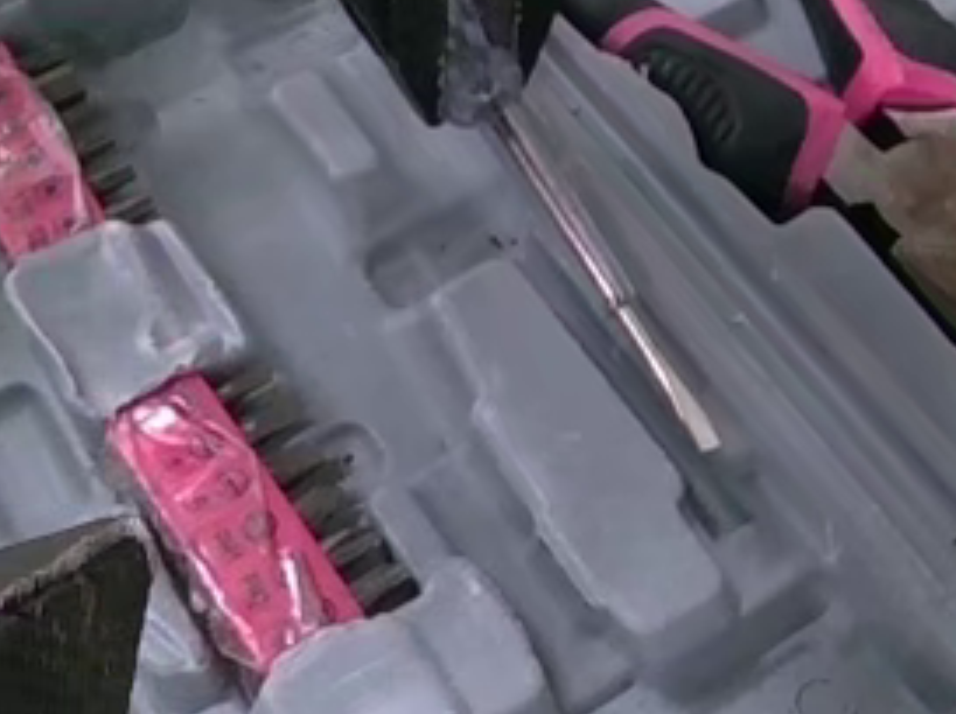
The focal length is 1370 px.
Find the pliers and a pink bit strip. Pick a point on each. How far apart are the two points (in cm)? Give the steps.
Pliers: at (873, 141), depth ≈ 22.6 cm
Pink bit strip: at (267, 586), depth ≈ 18.5 cm
Gap across the image ≈ 11.6 cm
Depth gap = 22.6 - 18.5 = 4.1 cm
Straight-line distance = √(gap across the image² + depth gap²) = √(11.6² + 4.1²) = 12.3 cm
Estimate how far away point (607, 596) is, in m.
0.18
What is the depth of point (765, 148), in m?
0.21
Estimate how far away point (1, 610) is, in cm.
7.6
